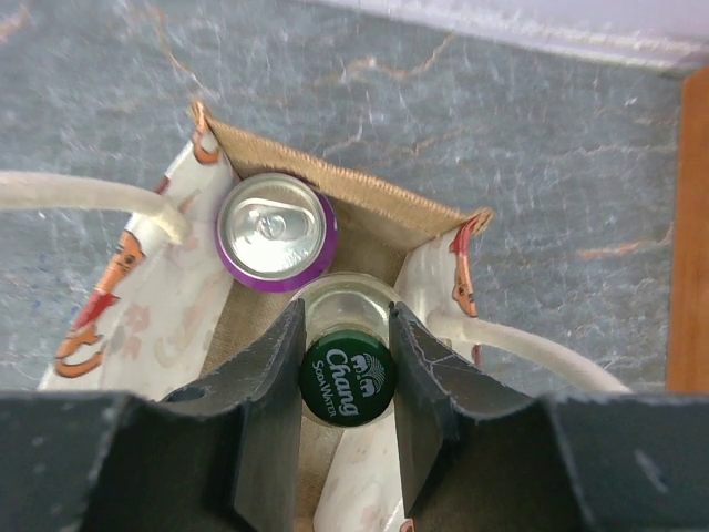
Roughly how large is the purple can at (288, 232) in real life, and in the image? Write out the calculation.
True size ≈ 6.0 cm
Edge pixels: (216, 232), (336, 232)
Apparent size = 336 − 216 = 120 px
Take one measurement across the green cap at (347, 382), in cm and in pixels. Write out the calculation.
True size ≈ 2.5 cm
Edge pixels: (347, 330), (347, 426)
Apparent size = 426 − 330 = 96 px
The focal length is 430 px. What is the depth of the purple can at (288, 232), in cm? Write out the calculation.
Depth = focal length × true size / apparent size = 430 × 6.0 / 120 = 21.5 cm
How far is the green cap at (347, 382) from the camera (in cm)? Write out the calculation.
Depth = focal length × true size / apparent size = 430 × 2.5 / 96 = 11.2 cm
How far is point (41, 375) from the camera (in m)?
0.310
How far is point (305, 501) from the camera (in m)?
0.308
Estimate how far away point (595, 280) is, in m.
0.344
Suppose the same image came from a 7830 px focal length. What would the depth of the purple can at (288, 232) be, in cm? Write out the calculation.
Depth = focal length × true size / apparent size = 7830 × 6.0 / 120 = 391.5 cm
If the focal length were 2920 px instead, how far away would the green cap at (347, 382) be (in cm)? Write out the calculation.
Depth = focal length × true size / apparent size = 2920 × 2.5 / 96 = 76.0 cm
